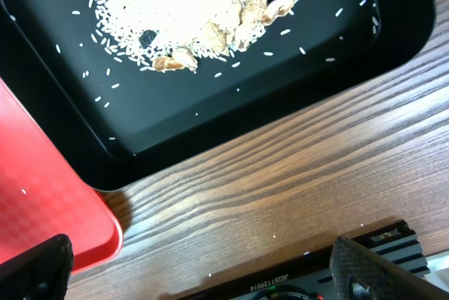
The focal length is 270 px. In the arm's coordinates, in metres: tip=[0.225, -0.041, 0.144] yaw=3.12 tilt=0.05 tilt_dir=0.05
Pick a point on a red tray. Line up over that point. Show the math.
Red tray: at (16, 199)
Where the gripper would land: (211, 116)
Offset right in the picture ≈ -0.210 m
Offset up in the picture ≈ -0.100 m
Picture right, in the arm's axes = (cos(yaw), sin(yaw)) = (cos(3.12), sin(3.12)) = (-1.000, 0.022)
Picture up, in the arm's axes = (-sin(yaw), cos(yaw)) = (-0.022, -1.000)
Move = offset right × picture right + offset up × picture up = -0.210 × (-1.000, 0.022) + (-0.100) × (-0.022, -1.000) = (0.212, 0.095) m
Goal = tip + move = (0.225, -0.041) + (0.212, 0.095) = (0.437, 0.054) m
Length of the move = √(0.212² + 0.095²) = 0.232 m
Lined up already (within 0.02 m)? 0.232 ≥ 0.02, so no
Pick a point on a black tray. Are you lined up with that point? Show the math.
Black tray: at (176, 112)
Where the gripper would land: (211, 116)
Offset right in the picture ≈ -0.030 m
Offset up in the picture ≈ 0.003 m
Picture right, in the arm's axes = (cos(yaw), sin(yaw)) = (cos(3.12), sin(3.12)) = (-1.000, 0.022)
Picture up, in the arm's axes = (-sin(yaw), cos(yaw)) = (-0.022, -1.000)
Move = offset right × picture right + offset up × picture up = -0.030 × (-1.000, 0.022) + 0.003 × (-0.022, -1.000) = (0.030, -0.004) m
Goal = tip + move = (0.225, -0.041) + (0.030, -0.004) = (0.255, -0.045) m
Length of the move = √(0.030² + (-0.004)²) = 0.030 m
Lined up (within 0.02 m)? 0.030 ≥ 0.02, so no
